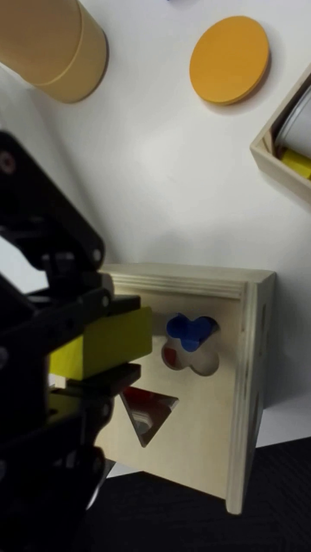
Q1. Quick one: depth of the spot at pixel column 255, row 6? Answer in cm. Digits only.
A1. 28.8

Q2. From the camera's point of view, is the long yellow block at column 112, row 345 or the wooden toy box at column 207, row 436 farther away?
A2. wooden toy box

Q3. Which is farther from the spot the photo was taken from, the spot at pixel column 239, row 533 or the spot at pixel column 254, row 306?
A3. spot at pixel column 239, row 533

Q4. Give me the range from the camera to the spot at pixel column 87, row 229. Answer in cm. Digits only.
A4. 11.4

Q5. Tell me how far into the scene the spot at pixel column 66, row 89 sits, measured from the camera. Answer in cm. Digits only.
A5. 33.9

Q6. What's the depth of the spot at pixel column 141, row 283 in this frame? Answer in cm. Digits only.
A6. 20.3

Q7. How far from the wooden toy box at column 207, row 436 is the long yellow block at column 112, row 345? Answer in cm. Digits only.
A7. 9.7

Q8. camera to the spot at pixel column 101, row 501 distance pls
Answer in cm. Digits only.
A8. 141.5

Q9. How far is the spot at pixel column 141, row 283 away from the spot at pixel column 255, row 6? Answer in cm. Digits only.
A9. 28.3

